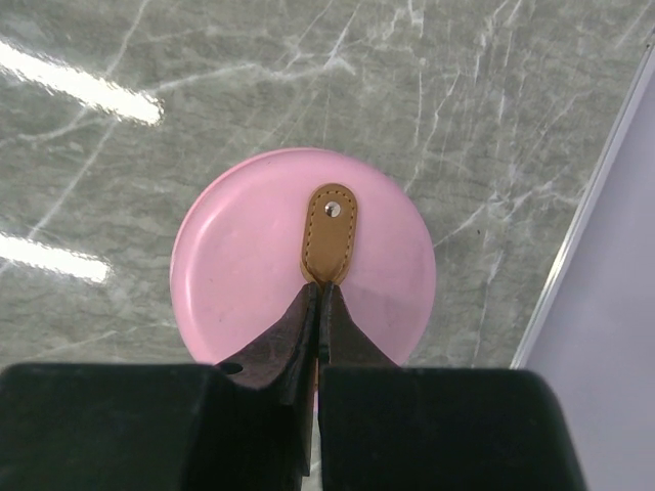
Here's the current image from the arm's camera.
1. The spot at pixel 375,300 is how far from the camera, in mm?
159 millimetres
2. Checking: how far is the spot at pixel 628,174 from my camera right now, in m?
0.375 metres
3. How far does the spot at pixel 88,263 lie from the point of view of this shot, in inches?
11.2 inches
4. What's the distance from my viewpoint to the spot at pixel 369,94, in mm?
305 millimetres
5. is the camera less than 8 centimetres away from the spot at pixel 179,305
no
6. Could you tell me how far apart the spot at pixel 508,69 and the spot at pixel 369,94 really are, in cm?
12.0 centimetres
